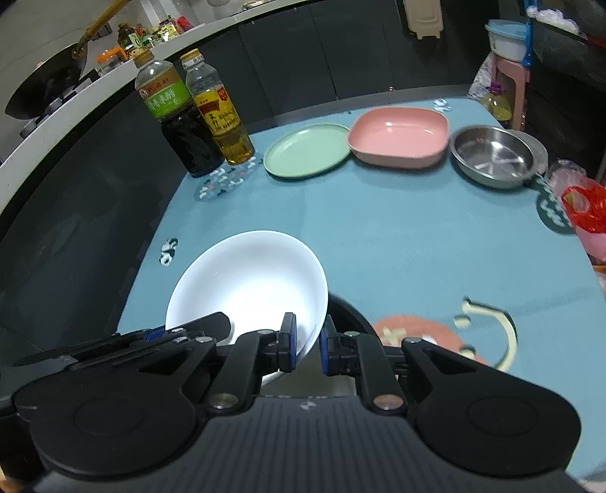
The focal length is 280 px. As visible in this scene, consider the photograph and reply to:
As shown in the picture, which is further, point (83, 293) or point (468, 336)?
point (83, 293)

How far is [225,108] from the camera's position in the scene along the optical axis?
37.5cm

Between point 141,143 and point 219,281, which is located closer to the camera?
point 219,281

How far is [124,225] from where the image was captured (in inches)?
18.17

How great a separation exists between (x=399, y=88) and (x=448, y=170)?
4.287 feet

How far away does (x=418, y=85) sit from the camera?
1.25 meters

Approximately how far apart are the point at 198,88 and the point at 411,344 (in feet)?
1.36

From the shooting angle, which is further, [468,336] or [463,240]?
[463,240]

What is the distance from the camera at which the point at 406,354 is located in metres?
0.08

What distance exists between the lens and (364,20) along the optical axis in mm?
995

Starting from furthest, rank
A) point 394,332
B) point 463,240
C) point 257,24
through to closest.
point 257,24 → point 463,240 → point 394,332

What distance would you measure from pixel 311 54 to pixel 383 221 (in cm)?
131.2

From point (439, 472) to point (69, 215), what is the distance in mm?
513

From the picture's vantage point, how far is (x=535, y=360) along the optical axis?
0.506 feet

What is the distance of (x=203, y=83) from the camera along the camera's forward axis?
335 mm

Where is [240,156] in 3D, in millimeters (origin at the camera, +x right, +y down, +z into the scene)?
(-108, -158, 442)

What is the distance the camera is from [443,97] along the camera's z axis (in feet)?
4.21

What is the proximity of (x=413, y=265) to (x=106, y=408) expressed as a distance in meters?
0.25

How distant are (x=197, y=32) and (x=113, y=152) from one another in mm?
591

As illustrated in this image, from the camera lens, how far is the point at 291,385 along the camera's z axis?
20.2 cm

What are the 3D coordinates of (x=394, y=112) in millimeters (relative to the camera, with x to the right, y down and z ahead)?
(134, -208, 373)

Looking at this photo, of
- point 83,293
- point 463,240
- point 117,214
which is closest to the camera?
point 463,240

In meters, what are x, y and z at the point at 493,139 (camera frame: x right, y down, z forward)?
(0.254, -0.152, 0.297)
